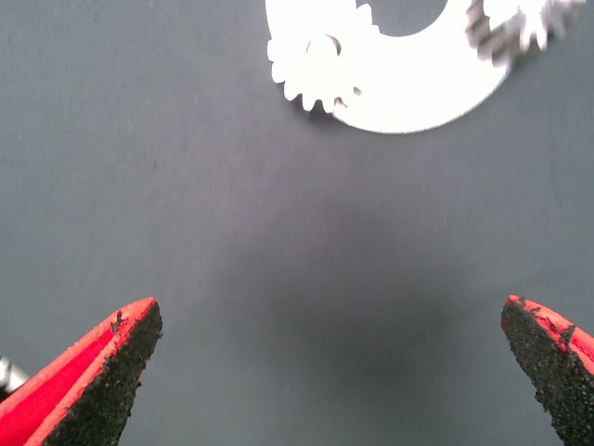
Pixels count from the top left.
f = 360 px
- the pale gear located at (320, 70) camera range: 182 mm
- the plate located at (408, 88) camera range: 183 mm
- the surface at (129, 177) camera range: 210 mm
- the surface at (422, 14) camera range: 180 mm
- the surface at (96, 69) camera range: 198 mm
